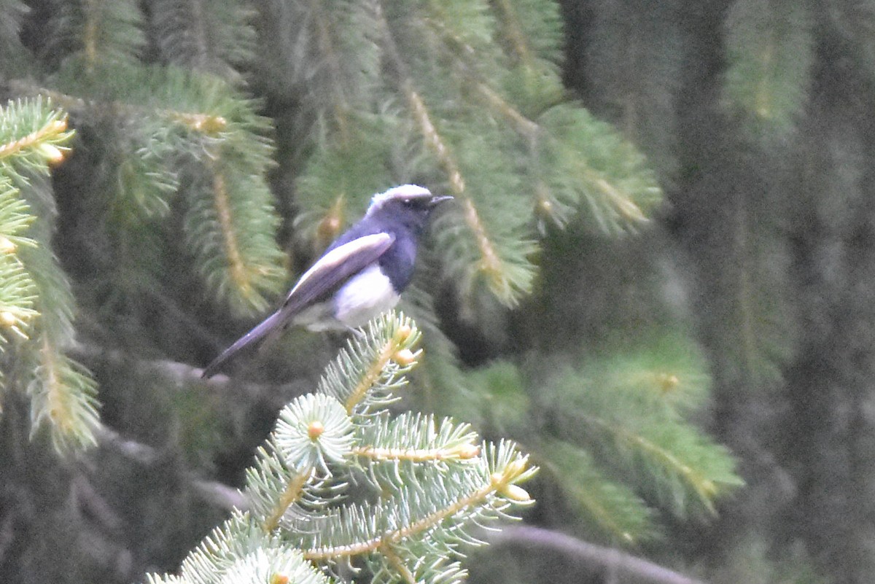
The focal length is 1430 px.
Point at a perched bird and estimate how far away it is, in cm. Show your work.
Position in the image: (354, 270)
Edges: (203, 377), (451, 197)
Span in pixels = sqrt((451 - 203)**2 + (377 - 197)**2) = 306 px
True span ~ 12.5 cm
Depth = focal length * true span / span in pixels = 1430 * 12.5 / 306 = 58.4 cm
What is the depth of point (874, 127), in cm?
61.6
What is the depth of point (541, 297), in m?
0.627
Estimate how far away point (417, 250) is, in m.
0.585
